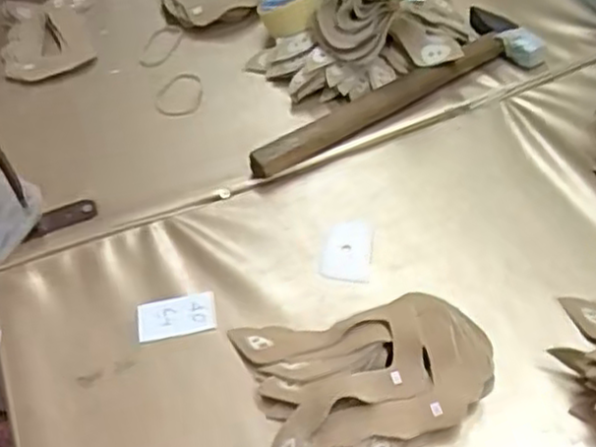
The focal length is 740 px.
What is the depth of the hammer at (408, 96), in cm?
59.9
